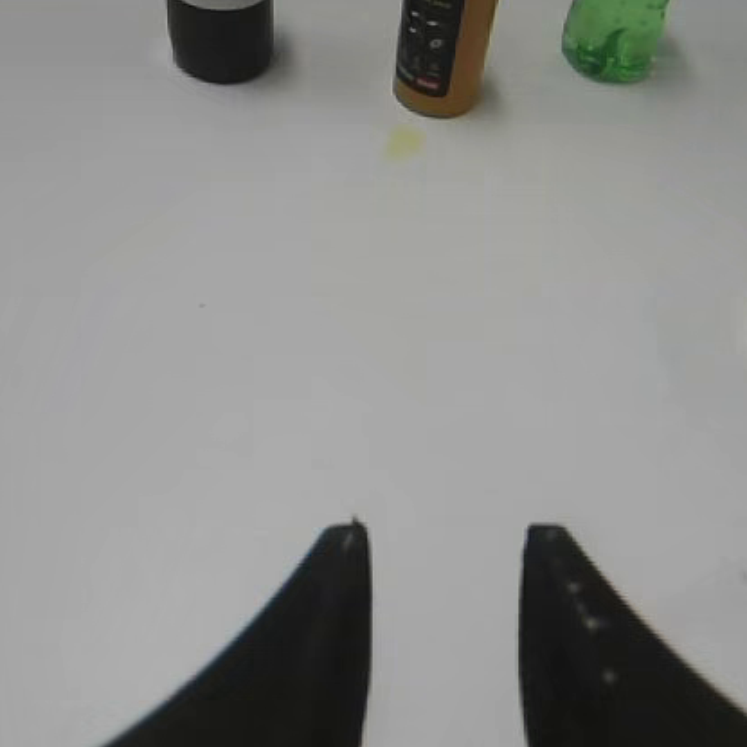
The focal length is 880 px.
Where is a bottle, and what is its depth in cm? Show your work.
Location: (220, 27)
Endpoints: (168, 17), (270, 17)
Size in the image = 270 − 168 = 102 px
True size ≈ 5.7 cm
Distance from the camera = focal length × true size ÷ size in the image = 880 × 5.7 ÷ 102 = 49.2 cm
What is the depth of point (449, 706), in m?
0.322
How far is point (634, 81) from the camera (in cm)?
57.0
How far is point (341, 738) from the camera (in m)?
0.095
